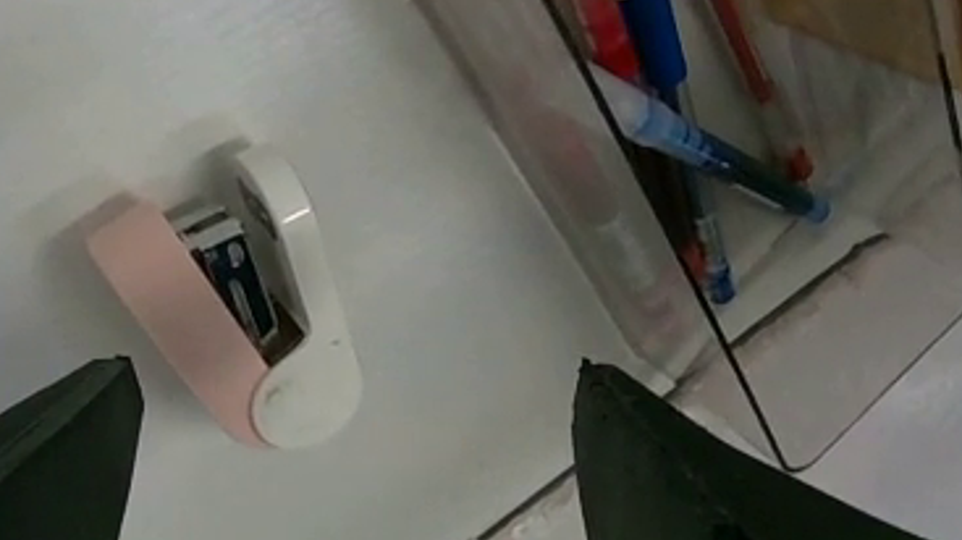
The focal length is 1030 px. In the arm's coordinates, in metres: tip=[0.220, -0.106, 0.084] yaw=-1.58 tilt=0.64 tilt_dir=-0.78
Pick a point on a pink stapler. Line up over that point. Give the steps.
Pink stapler: at (242, 294)
Spot straight below the gripper: (202, 226)
Gap right in the picture: about 0.007 m
Gap up in the picture: about -0.015 m
Picture right, in the arm's axes = (cos(yaw), sin(yaw)) = (cos(-1.58), sin(-1.58)) = (-0.009, -1.000)
Picture up, in the arm's axes = (-sin(yaw), cos(yaw)) = (1.000, -0.009)
Move = gap right * picture right + gap up * picture up = 0.007 * (-0.009, -1.000) + (-0.015) * (1.000, -0.009) = (-0.015, -0.007) m
New position = tip + move = (0.220, -0.106) + (-0.015, -0.007) = (0.205, -0.113) m
Length of the move = sqrt((-0.015)^2 + (-0.007)^2) = 0.017 m
Lined up before the move (within 0.02 m)? 0.017 < 0.02, so yes
